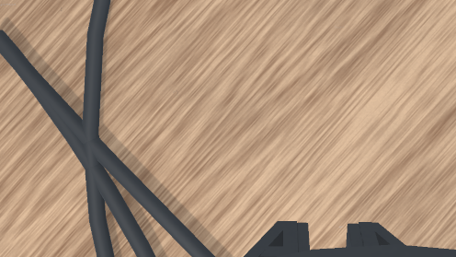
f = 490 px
[INFO] end-effector offset to pixel column 90, row 12: left 10 cm; up 2 cm; forward 12 cm
